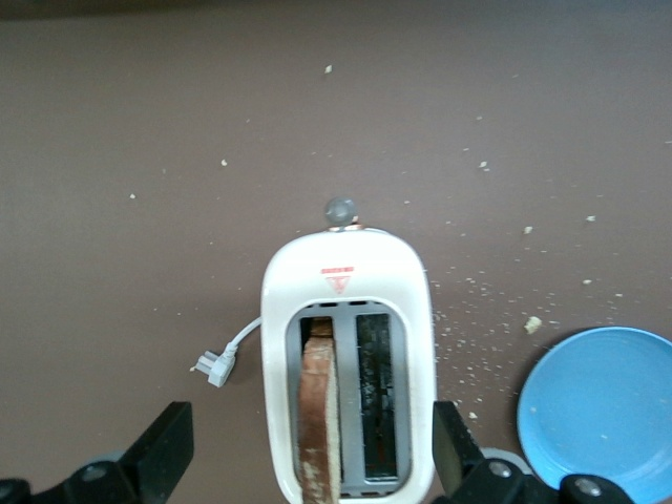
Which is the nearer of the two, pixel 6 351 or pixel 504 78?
pixel 504 78

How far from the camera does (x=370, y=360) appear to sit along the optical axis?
31.1cm

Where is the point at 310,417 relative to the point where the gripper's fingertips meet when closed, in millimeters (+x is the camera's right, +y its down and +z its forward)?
(-6, 30, 68)

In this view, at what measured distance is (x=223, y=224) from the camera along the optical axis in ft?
1.514

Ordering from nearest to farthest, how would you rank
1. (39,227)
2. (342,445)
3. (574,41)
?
1. (342,445)
2. (574,41)
3. (39,227)

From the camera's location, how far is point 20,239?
47.6 centimetres

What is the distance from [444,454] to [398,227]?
1.106ft

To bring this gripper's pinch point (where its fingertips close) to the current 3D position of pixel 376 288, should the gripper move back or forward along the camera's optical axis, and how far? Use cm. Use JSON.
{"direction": "forward", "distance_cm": 13.1}

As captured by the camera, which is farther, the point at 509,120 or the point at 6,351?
the point at 6,351

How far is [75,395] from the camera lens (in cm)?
48.2

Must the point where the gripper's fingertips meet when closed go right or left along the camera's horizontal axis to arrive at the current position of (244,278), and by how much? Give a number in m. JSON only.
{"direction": "left", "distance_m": 0.098}

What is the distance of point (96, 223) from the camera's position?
47.0 cm

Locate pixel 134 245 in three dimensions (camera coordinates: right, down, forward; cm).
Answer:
(-23.7, -1.3, 46.8)

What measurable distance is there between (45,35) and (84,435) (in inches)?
18.44

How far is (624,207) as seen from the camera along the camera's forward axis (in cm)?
43.7

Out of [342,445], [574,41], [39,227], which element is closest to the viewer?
[342,445]

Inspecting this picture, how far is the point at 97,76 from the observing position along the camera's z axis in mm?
460

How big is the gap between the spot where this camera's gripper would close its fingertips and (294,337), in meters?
0.140

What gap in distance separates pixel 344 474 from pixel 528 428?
245 mm

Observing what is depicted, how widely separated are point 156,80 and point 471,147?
14.20 inches

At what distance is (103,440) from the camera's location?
1.583 ft

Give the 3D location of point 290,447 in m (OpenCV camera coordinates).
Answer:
(-0.037, 0.145, 0.307)

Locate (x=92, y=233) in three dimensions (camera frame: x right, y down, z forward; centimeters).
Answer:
(-28.7, -2.7, 47.1)

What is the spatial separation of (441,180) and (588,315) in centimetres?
22.0

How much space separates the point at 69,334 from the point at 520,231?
53.3 cm

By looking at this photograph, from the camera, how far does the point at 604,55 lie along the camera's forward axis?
430 millimetres

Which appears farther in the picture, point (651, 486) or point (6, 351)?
point (6, 351)
